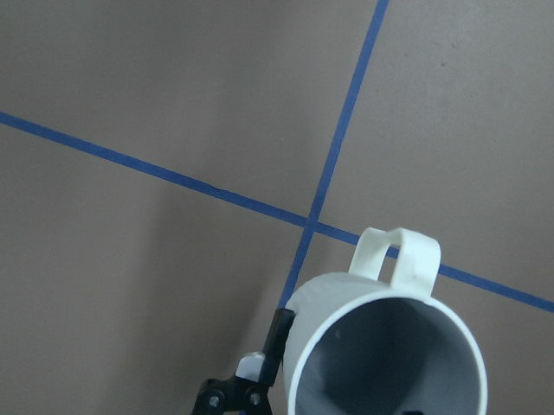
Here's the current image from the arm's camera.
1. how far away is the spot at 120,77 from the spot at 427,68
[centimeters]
About 29.0 centimetres.
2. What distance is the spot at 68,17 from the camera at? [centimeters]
About 37.3 centimetres.
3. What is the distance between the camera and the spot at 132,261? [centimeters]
About 37.7 centimetres.
